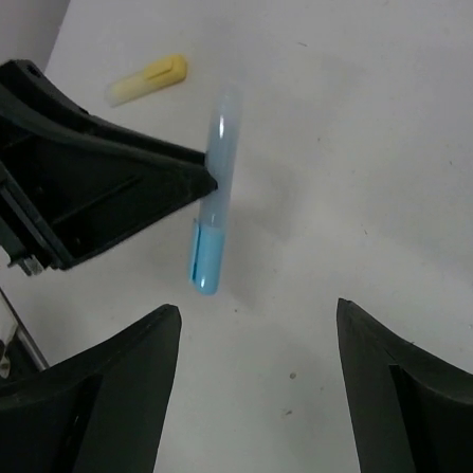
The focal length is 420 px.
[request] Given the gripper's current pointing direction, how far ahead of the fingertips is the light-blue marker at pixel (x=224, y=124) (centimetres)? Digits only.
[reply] 10.4
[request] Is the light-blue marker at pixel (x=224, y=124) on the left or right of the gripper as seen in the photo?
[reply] left
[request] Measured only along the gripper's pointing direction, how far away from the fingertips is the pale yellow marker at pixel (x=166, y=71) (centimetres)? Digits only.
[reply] 30.5
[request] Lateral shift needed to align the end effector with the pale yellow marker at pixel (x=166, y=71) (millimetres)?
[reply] left 94
